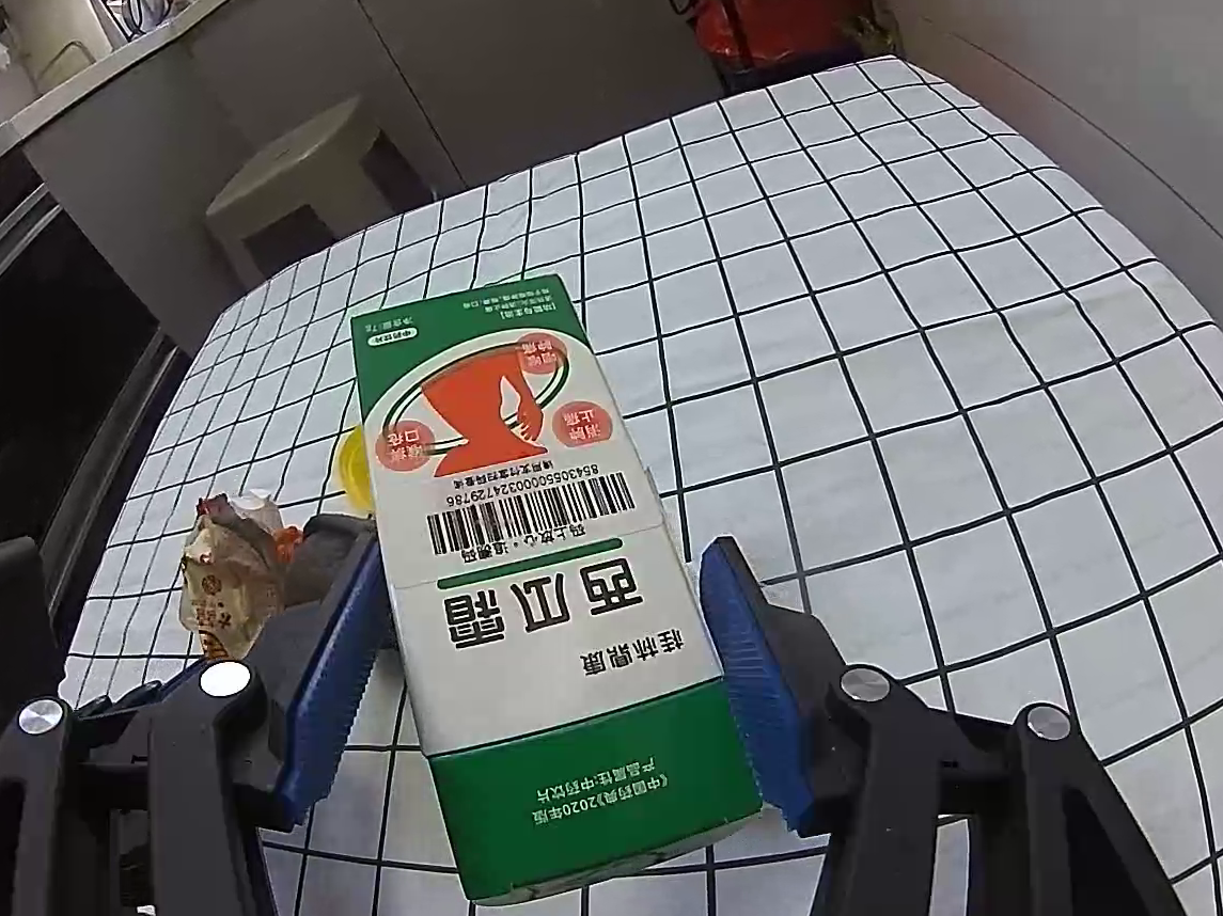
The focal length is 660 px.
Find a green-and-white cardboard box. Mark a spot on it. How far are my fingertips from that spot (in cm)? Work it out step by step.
Where the fingertips would meet: at (550, 584), depth ≈ 12.9 cm
Green-and-white cardboard box: at (579, 741), depth ≈ 8.9 cm
Ahead = object depth - fingertip depth = 8.9 - 12.9 = -4.0 cm
Right of the fingertips ≈ 0.4 cm
Down from the fingertips ≈ 1.4 cm
Total distance = sqrt(ahead^2 + right^2 + down^2) = sqrt((-4.0)^2 + 0.4^2 + 1.4^2) = 4.3 cm
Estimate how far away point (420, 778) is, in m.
0.208
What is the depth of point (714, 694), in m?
0.094
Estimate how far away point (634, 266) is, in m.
0.363
